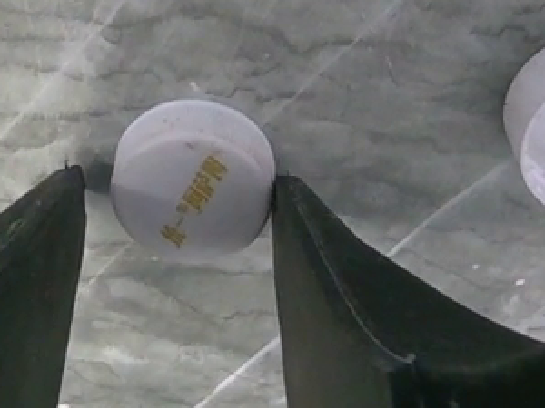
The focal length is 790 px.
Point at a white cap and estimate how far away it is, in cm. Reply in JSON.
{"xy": [193, 176], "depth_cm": 14.3}
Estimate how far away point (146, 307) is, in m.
0.17
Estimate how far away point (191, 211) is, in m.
0.14
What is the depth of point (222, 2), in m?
0.14
